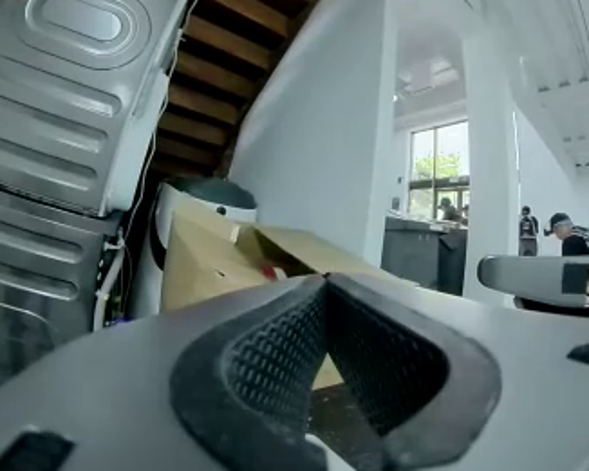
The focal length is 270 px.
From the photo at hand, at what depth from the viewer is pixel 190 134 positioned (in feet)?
6.724

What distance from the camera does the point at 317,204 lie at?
124.4 centimetres

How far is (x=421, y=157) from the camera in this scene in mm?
3921

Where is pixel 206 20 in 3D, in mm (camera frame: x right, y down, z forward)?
(-599, -1307, 1326)

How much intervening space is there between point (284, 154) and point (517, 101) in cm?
248.6

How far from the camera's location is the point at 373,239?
0.992m

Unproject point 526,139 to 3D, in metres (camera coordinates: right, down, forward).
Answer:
(4.982, -1.708, 4.417)

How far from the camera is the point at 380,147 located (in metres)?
0.976

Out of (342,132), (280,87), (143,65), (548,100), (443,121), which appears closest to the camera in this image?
(143,65)

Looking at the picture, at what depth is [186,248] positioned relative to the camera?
24.62 inches

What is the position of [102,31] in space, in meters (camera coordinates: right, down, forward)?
(-0.519, -0.477, 0.492)

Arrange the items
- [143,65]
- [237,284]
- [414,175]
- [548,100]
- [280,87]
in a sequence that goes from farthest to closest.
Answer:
[414,175] → [548,100] → [280,87] → [143,65] → [237,284]

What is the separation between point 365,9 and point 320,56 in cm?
40.7

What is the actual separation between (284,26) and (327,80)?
556 mm

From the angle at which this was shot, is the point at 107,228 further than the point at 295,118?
No

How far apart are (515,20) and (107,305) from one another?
2919 mm

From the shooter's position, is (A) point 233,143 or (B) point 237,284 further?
(A) point 233,143

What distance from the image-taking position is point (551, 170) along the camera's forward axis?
4122mm

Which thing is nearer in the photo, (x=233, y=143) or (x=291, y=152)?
(x=291, y=152)

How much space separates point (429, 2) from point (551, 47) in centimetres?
151.2

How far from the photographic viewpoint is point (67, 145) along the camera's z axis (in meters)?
0.529

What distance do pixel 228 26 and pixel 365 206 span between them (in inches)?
57.79

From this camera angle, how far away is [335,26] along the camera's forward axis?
1286mm
